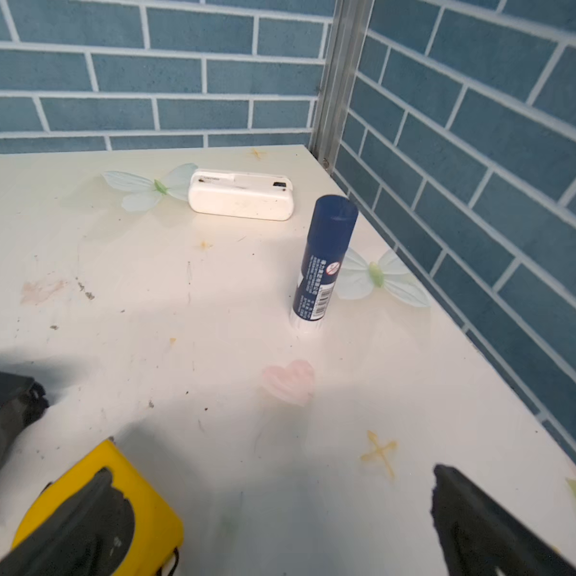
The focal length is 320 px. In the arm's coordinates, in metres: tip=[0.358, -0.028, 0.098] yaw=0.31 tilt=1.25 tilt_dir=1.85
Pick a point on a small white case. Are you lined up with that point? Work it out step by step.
Small white case: pixel (243, 194)
Spot straight below the gripper: (250, 546)
Offset right in the image ≈ -0.020 m
Offset up in the image ≈ 0.263 m
Image right, in the arm's axes = (cos(yaw), sin(yaw)) = (cos(0.31), sin(0.31)) = (0.952, 0.305)
Image up, in the arm's axes = (-sin(yaw), cos(yaw)) = (-0.305, 0.952)
Move = offset right × image right + offset up × image up = -0.020 × (0.952, 0.305) + 0.263 × (-0.305, 0.952) = (-0.099, 0.244) m
Target = tip + move = (0.358, -0.028) + (-0.099, 0.244) = (0.259, 0.216) m
Length of the move = √((-0.099)² + 0.244²) = 0.263 m
Lined up (within 0.02 m)? 0.263 ≥ 0.02, so no
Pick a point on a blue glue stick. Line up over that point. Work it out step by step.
Blue glue stick: pixel (324, 253)
Spot straight below the gripper: (250, 546)
Offset right in the image ≈ 0.036 m
Offset up in the image ≈ 0.126 m
Image right, in the arm's axes = (cos(yaw), sin(yaw)) = (cos(0.31), sin(0.31)) = (0.952, 0.305)
Image up, in the arm's axes = (-sin(yaw), cos(yaw)) = (-0.305, 0.952)
Move = offset right × image right + offset up × image up = 0.036 × (0.952, 0.305) + 0.126 × (-0.305, 0.952) = (-0.004, 0.131) m
Target = tip + move = (0.358, -0.028) + (-0.004, 0.131) = (0.354, 0.103) m
Length of the move = √((-0.004)² + 0.131²) = 0.131 m
Lined up to begin with (within 0.02 m)? 0.131 ≥ 0.02, so no
